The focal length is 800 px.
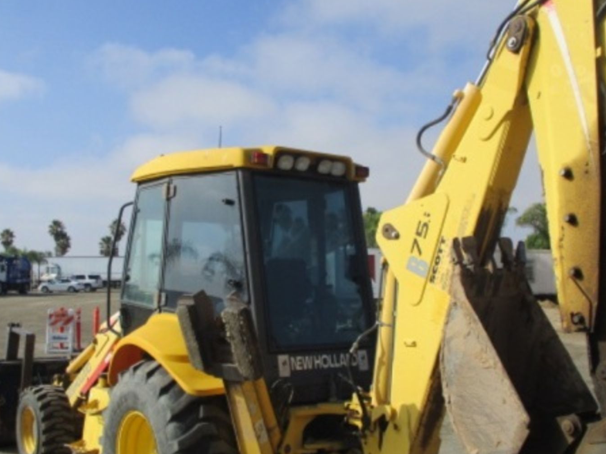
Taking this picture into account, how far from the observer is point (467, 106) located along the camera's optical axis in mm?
4126

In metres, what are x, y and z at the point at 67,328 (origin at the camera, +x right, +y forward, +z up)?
(-4.00, 13.38, -1.72)

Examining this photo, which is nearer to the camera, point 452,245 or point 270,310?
point 452,245

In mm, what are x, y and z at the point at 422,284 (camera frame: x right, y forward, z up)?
(620, 4159, -299)

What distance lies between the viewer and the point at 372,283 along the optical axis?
554cm

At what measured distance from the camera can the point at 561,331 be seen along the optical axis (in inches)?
157

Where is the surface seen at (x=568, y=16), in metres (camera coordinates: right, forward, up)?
(1.23, 3.79, 0.98)

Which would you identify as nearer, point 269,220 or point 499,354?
point 499,354

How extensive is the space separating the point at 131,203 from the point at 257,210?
1588 mm

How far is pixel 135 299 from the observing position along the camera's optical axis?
596 cm

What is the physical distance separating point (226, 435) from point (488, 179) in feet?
6.73

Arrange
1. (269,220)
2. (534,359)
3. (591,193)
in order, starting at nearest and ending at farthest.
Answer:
(591,193) < (534,359) < (269,220)

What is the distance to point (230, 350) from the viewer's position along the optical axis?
4.45 m

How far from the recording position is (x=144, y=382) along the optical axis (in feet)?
15.7

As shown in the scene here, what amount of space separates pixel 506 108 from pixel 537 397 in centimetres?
150

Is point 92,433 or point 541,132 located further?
point 92,433

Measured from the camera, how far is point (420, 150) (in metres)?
4.35

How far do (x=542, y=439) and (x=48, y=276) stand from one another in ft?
190

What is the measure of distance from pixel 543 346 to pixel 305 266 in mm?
1568

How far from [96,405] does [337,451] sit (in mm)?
2381

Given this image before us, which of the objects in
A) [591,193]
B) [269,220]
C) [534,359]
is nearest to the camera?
[591,193]

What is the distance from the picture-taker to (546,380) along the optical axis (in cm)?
424

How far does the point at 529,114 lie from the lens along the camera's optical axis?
4.00 meters
